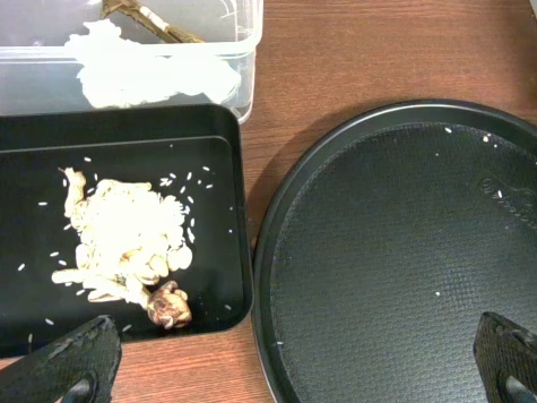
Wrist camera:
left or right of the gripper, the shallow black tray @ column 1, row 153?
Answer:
Left
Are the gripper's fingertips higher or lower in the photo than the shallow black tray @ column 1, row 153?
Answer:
Lower
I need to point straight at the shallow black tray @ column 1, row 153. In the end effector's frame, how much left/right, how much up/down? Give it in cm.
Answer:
Left: 26.5 cm; down: 2.9 cm
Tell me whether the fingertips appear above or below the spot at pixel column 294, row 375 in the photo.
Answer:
Above
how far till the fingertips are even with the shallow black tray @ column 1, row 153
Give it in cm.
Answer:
23.7 cm
